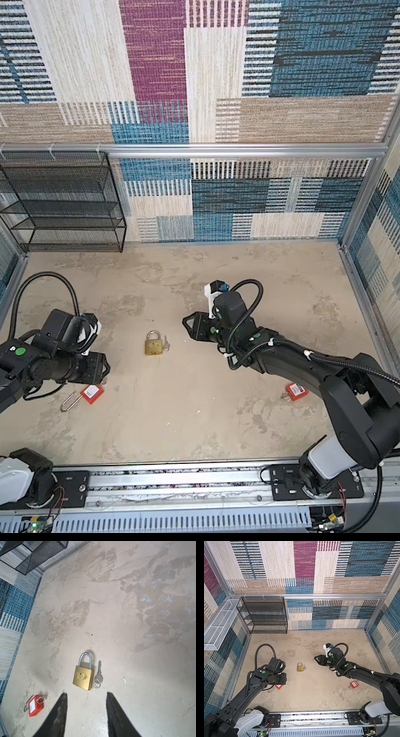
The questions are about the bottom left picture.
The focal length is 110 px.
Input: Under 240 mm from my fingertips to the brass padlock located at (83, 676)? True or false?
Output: True
